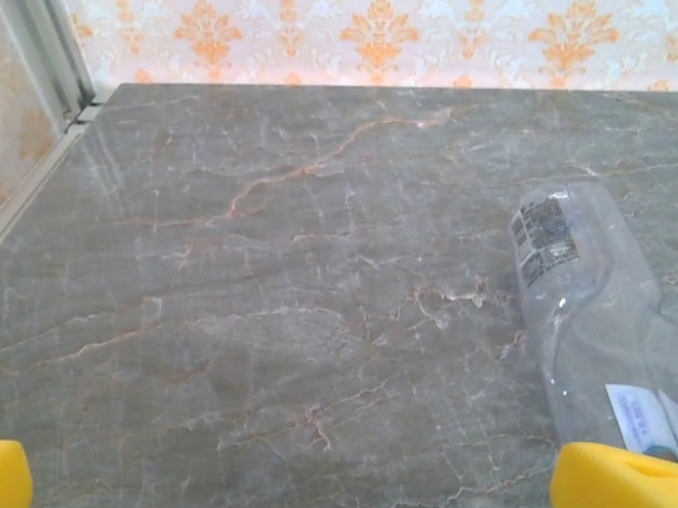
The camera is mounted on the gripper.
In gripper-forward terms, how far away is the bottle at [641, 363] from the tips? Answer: Roughly 9.3 centimeters.
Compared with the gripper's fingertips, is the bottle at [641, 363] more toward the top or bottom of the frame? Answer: The bottle at [641, 363] is closer to the top edge than the gripper's fingertips.
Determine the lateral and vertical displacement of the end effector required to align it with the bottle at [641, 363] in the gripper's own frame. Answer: Go 13.0 centimeters right and 4.4 centimeters down.
